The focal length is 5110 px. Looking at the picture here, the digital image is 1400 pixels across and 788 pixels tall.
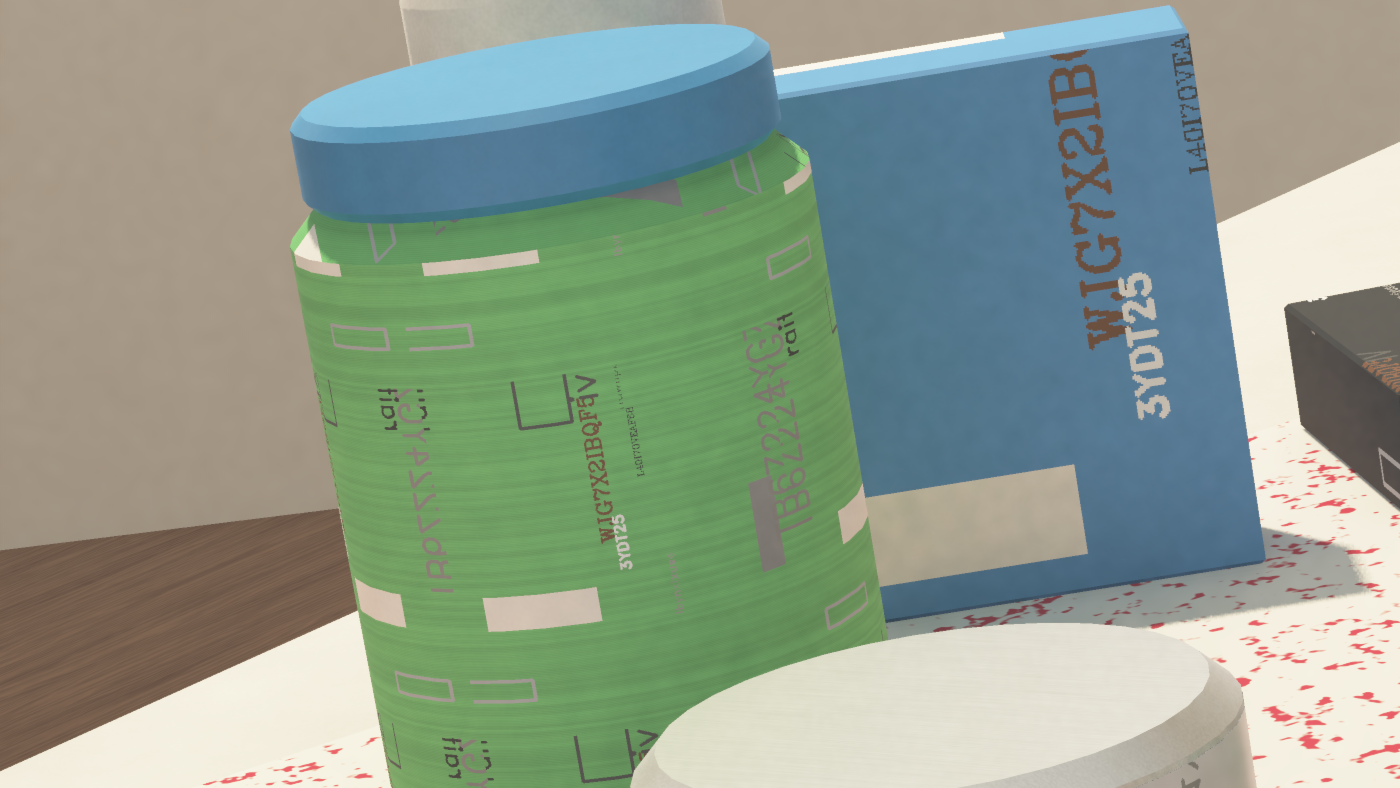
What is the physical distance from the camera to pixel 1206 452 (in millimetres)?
872

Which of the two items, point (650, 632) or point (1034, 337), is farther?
point (1034, 337)

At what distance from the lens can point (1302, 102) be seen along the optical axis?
3986 mm

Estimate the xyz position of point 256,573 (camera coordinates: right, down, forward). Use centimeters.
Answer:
(-34.9, 14.1, 402.0)

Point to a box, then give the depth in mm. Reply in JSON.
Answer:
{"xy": [1030, 311], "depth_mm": 867}

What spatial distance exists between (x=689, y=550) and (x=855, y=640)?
1.47 inches

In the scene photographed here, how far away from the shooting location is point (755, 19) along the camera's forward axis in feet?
13.254

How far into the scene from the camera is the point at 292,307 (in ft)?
13.643

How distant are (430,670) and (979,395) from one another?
0.132m

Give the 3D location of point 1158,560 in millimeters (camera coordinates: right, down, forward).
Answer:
(79, 29, 877)

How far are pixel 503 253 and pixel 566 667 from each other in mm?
64

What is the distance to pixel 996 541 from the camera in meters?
0.876

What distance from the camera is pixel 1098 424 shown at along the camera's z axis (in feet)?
2.859

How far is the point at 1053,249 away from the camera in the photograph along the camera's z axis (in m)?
0.865

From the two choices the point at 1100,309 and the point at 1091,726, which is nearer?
the point at 1091,726

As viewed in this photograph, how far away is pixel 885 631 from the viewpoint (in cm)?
80.7

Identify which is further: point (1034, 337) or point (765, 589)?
point (1034, 337)

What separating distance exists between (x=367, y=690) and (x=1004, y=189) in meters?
0.147
